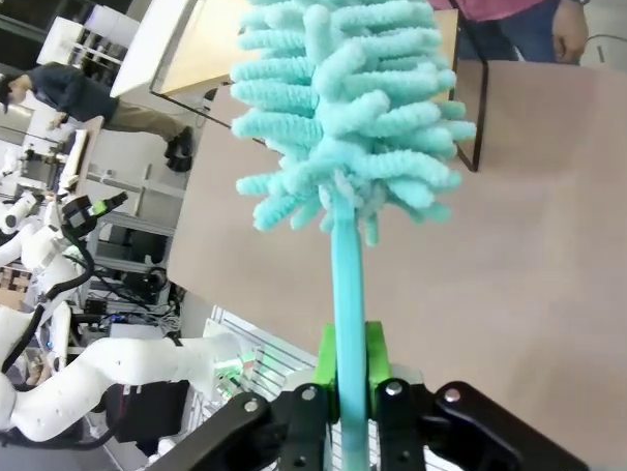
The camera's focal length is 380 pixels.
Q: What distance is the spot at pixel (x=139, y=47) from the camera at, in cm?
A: It's roughly 169.1 cm from the lens.
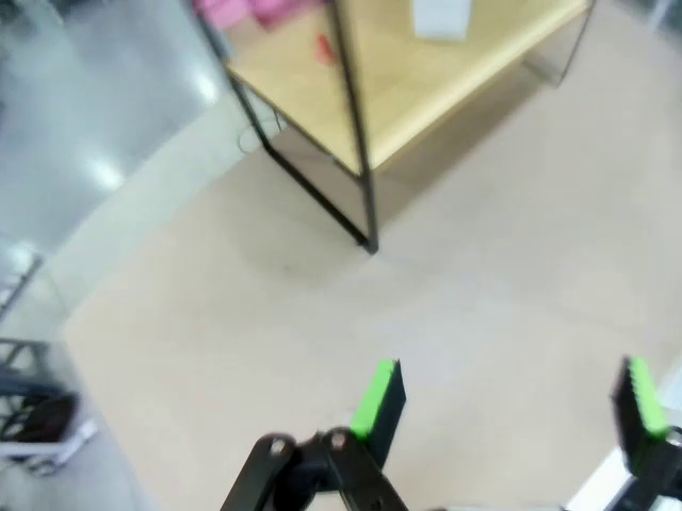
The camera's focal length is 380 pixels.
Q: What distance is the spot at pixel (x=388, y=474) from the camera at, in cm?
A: It's roughly 37.0 cm from the lens.
